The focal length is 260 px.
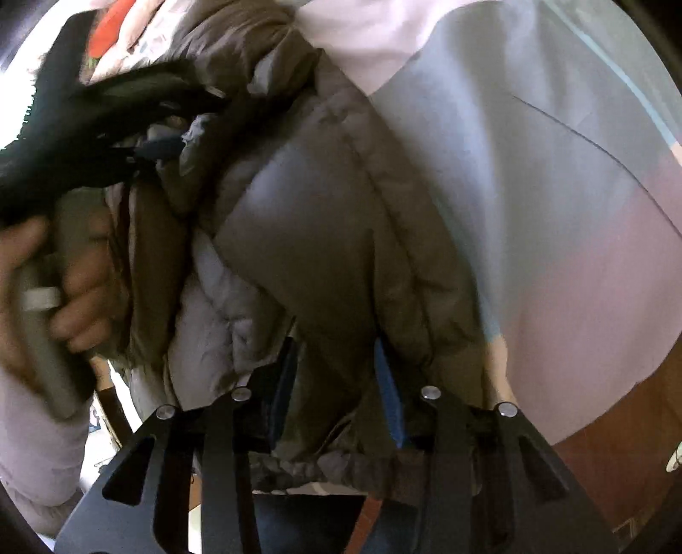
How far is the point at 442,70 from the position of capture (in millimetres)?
133

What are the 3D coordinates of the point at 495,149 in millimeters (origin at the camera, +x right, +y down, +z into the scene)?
(100, -82, 129)

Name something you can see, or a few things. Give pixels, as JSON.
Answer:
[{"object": "jacket", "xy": [323, 238]}, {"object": "brown wooden floor", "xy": [596, 451]}, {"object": "bed cover", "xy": [554, 170]}]

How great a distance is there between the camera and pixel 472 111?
13.1 cm

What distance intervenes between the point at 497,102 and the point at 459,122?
3.5 cm

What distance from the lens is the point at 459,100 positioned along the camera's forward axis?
0.133 metres

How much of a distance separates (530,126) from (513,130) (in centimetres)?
1.5

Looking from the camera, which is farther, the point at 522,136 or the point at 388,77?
the point at 388,77

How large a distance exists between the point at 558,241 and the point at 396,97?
0.145m

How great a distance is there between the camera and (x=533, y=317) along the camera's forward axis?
0.129 meters

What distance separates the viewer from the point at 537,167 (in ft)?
0.387

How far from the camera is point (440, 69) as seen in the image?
0.133 m

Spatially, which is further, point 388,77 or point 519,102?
point 388,77

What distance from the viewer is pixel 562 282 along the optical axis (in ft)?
0.389

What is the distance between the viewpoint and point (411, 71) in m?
0.142

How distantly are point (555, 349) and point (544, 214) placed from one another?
8.6 centimetres

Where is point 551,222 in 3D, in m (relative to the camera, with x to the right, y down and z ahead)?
(0.132, -0.035, 0.119)
